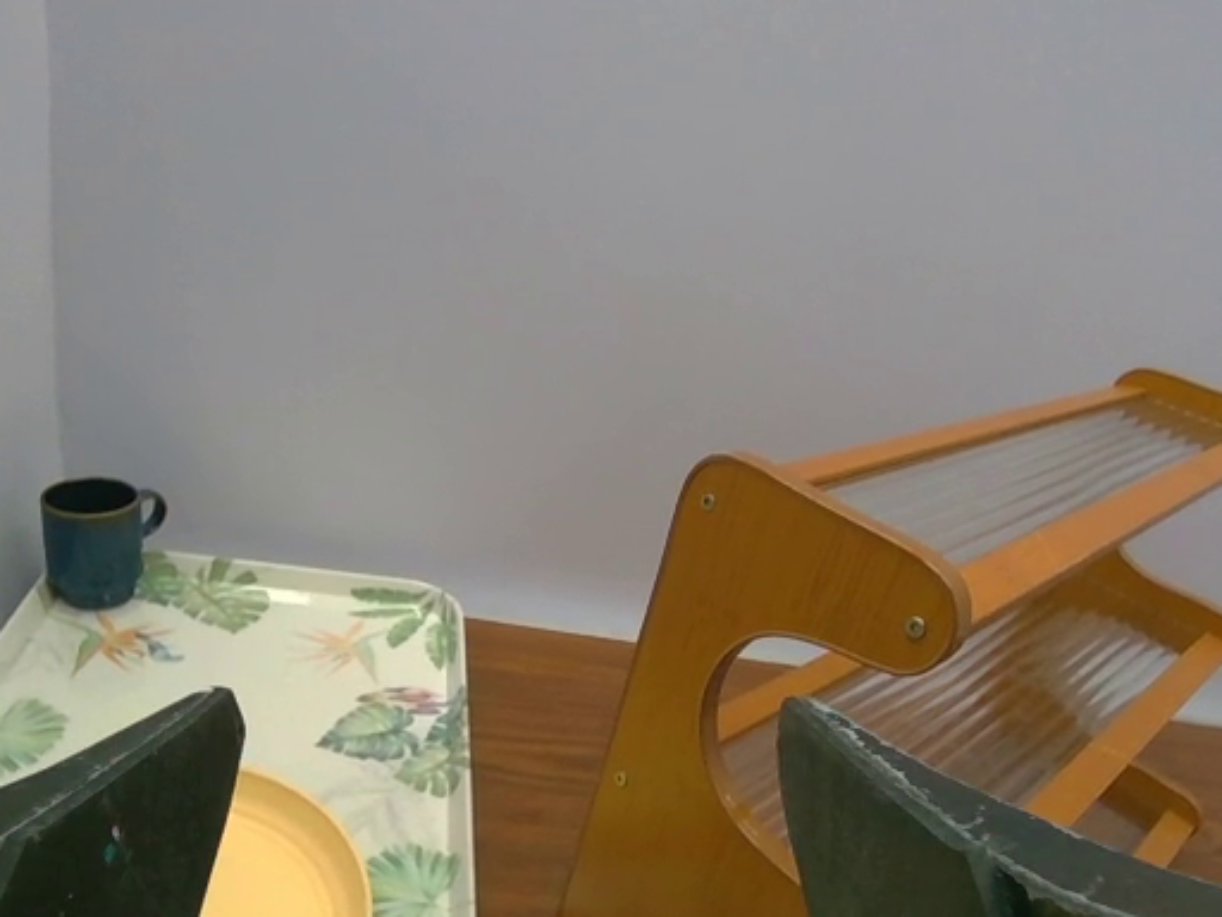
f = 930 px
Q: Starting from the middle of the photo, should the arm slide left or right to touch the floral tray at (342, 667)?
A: left
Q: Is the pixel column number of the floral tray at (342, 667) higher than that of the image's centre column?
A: no
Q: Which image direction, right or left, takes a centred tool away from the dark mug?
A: right
